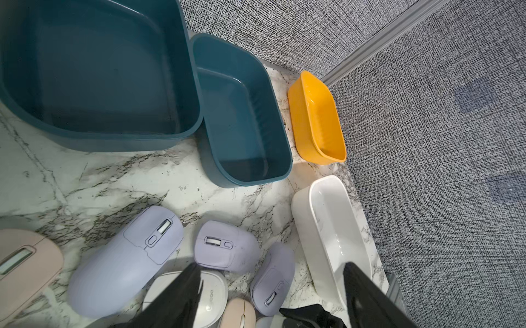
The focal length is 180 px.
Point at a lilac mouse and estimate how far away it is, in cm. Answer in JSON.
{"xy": [272, 279], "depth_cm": 28.3}
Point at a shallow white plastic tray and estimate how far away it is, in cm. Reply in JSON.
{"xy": [333, 244], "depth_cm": 45.0}
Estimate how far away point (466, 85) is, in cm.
48.5
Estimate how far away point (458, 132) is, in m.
0.504
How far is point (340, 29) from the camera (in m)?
0.522
